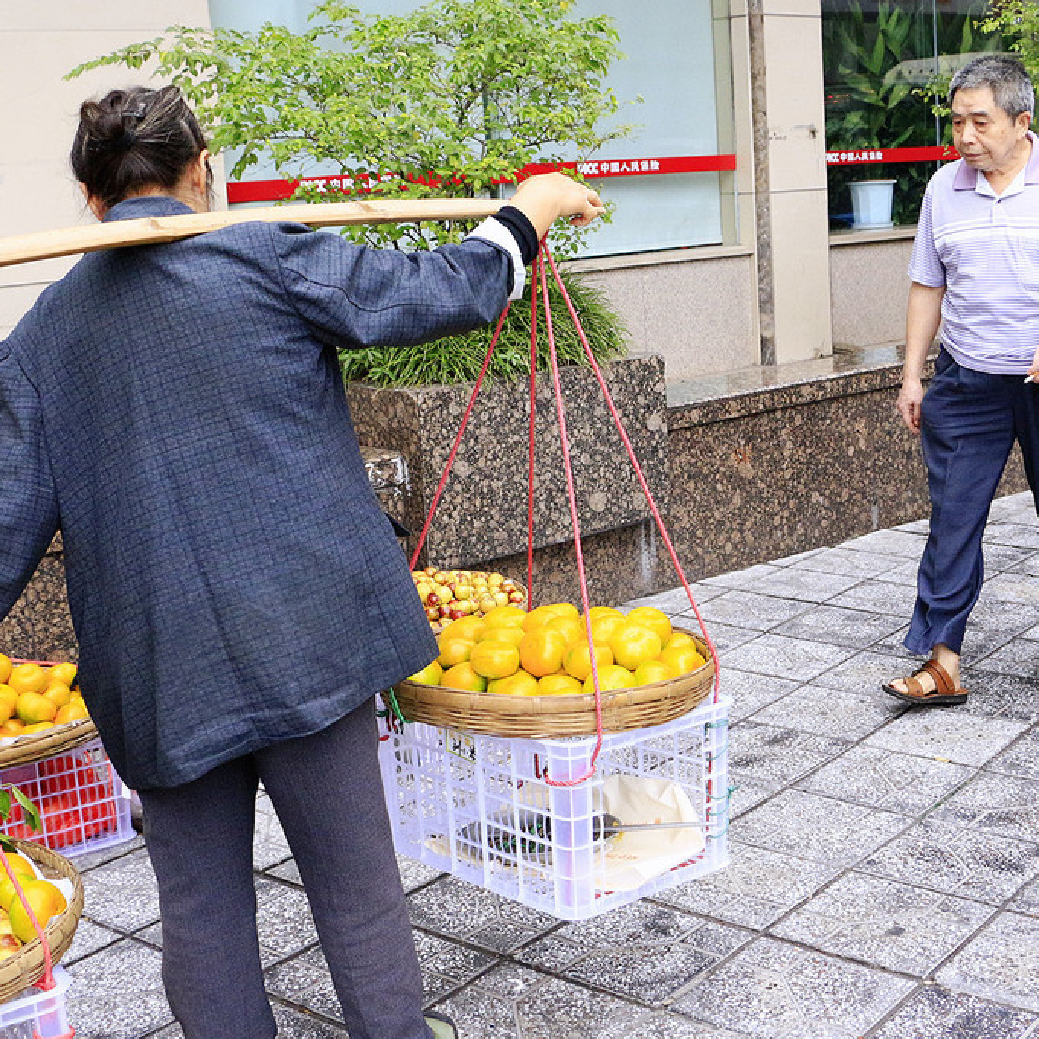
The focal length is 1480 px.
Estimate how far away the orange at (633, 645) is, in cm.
299.2
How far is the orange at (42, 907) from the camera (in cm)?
248.6
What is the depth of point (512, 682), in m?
2.90
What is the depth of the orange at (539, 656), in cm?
297.2
